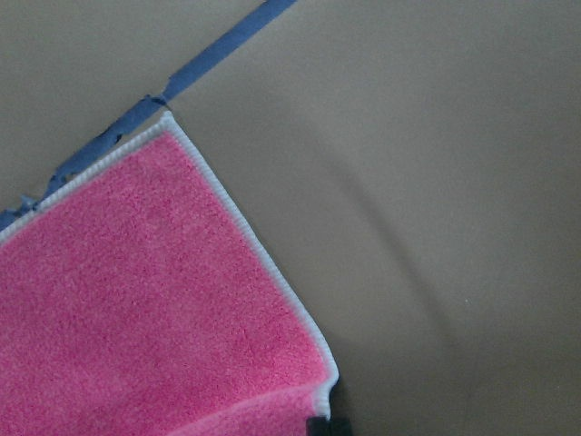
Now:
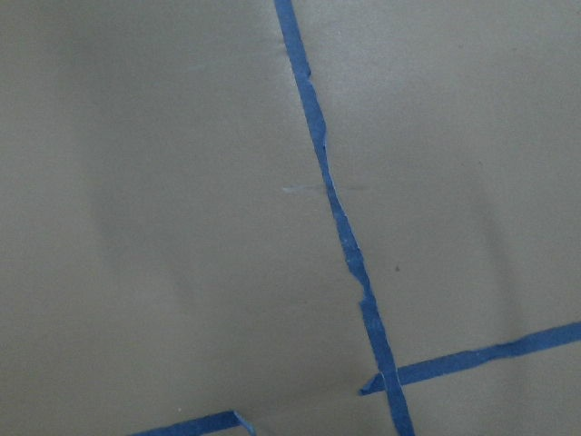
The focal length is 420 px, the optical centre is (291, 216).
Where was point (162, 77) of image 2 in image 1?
out of view
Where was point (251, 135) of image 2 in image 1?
out of view
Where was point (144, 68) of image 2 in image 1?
out of view
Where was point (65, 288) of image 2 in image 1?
out of view
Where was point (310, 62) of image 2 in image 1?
out of view
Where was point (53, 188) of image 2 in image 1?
out of view
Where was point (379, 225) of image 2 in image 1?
out of view
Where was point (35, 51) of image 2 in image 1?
out of view
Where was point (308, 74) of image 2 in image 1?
out of view
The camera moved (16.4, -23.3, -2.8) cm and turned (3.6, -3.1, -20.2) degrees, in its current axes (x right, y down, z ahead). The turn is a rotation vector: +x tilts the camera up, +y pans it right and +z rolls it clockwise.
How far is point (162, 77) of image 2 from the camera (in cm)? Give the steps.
Same point in image 1: out of view, so can't triangulate
Estimated depth: about 25.9 cm
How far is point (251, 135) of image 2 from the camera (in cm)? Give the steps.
Same point in image 1: out of view, so can't triangulate
Estimated depth: about 25.1 cm
